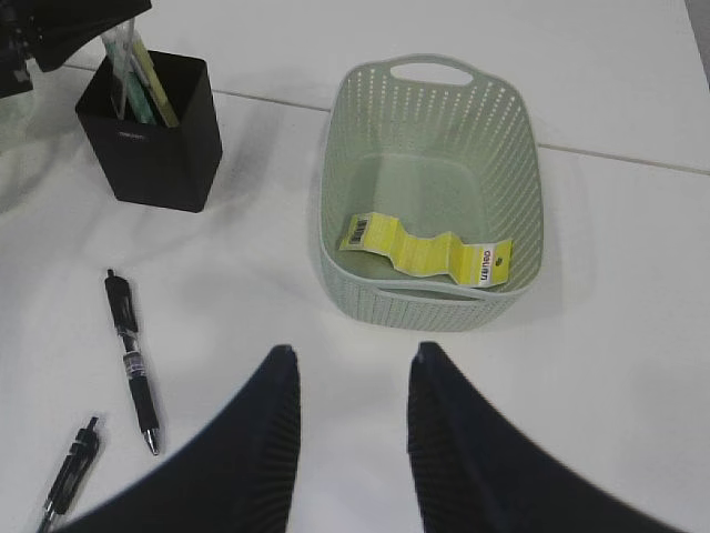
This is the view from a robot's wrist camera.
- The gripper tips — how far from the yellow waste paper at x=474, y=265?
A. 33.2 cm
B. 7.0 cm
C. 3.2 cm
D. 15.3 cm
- A
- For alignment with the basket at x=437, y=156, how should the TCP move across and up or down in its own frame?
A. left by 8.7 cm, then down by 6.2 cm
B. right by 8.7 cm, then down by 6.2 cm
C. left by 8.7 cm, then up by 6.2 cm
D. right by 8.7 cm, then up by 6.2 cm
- B
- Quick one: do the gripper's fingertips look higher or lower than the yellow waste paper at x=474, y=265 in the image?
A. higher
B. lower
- B
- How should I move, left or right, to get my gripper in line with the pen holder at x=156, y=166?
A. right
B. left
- B
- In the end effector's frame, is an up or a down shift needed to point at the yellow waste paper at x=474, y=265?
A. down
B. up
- A
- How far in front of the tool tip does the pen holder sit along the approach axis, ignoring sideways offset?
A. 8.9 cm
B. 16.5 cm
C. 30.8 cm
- C
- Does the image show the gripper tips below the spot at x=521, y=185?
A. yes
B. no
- A
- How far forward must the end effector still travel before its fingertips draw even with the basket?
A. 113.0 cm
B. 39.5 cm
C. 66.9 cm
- B
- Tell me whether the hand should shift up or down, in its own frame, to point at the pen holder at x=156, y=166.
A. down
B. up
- A
